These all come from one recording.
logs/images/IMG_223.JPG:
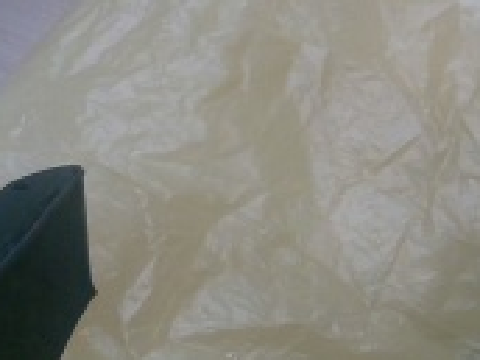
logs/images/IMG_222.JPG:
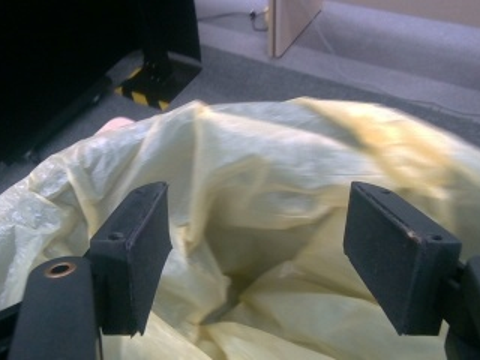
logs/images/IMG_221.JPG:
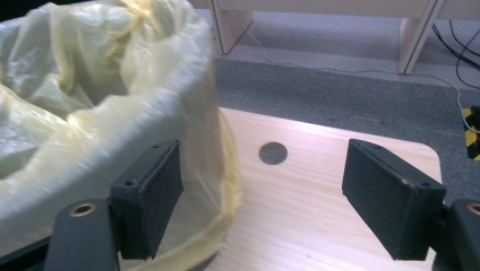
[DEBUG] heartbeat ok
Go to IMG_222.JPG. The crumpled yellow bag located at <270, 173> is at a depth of 156 millimeters.
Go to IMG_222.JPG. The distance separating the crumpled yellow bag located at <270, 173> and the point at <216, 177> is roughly 27 millimeters.
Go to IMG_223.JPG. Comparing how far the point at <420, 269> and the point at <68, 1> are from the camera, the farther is the point at <68, 1>.
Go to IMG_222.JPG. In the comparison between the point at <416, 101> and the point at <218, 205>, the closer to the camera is the point at <218, 205>.
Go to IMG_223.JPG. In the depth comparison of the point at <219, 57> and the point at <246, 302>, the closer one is the point at <246, 302>.
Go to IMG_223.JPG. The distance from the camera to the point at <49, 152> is 145 millimeters.
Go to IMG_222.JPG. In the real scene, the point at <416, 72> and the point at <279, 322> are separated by 1704 millimeters, point to point.
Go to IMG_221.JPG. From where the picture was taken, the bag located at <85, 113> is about 199 millimeters away.
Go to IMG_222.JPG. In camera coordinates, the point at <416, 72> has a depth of 1566 millimeters.
